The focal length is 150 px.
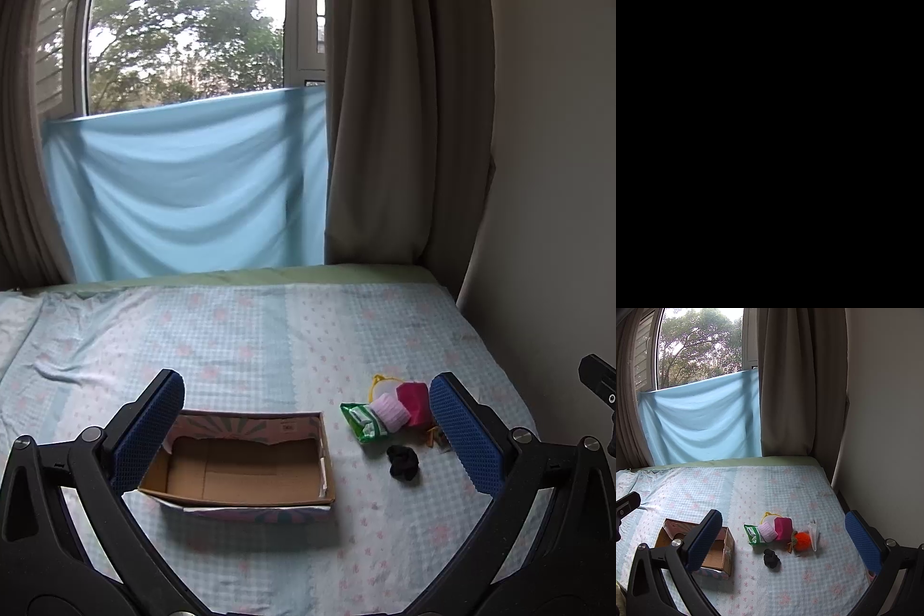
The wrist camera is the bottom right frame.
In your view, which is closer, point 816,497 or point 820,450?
point 816,497

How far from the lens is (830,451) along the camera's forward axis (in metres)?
0.969

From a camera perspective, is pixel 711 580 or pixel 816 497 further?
pixel 816 497

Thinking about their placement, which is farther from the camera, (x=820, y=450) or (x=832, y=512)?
(x=820, y=450)

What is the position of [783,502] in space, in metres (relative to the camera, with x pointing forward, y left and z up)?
(0.684, -0.063, -0.194)

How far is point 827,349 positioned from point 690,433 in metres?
1.239

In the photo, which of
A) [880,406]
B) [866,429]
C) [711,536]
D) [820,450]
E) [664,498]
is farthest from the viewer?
[820,450]

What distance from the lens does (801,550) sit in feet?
1.518

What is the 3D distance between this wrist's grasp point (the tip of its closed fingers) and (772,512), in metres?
0.542

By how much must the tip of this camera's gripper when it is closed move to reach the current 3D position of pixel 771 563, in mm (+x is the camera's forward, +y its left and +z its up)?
(282, 15, -303)

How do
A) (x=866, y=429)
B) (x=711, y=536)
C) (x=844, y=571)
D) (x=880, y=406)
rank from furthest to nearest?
(x=866, y=429), (x=880, y=406), (x=844, y=571), (x=711, y=536)

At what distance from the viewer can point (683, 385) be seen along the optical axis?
925 millimetres

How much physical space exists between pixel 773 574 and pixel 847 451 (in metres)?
0.809

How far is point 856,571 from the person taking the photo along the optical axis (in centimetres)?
34.0

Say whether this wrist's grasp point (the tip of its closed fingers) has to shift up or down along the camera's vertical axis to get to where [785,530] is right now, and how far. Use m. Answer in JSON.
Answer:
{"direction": "down", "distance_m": 0.214}

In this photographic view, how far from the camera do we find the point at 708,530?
0.300 ft

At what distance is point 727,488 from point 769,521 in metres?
0.334

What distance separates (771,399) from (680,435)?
2.977 ft

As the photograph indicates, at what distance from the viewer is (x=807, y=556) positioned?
0.441 metres

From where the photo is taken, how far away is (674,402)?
0.983 meters

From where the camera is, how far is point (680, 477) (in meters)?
0.886

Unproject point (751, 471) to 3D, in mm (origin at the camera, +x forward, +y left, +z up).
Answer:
(894, 117, -59)

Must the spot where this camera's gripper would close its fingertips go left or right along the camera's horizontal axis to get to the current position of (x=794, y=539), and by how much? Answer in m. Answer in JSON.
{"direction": "right", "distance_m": 0.071}

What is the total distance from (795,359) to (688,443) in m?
1.103

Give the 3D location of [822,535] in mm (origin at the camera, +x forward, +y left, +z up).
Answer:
(508, -209, -297)

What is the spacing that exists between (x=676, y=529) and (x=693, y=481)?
0.383 m

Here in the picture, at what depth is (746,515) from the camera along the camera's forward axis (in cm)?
62.9
